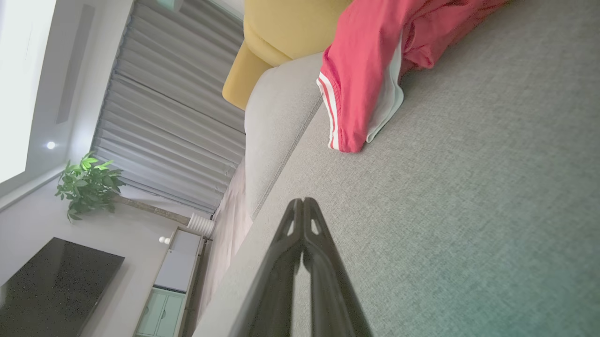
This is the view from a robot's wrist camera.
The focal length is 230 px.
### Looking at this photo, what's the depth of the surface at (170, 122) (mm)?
It's roughly 3371 millimetres from the lens.

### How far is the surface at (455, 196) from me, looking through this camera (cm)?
13.6 centimetres from the camera.

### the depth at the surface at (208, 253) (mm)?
2954 millimetres, roughly.

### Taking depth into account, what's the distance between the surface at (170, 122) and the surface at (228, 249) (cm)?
Roughly 229.7 centimetres in a straight line.

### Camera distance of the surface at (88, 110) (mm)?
Somewhere near 3053 millimetres.

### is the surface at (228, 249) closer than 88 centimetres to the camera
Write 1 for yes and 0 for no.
0

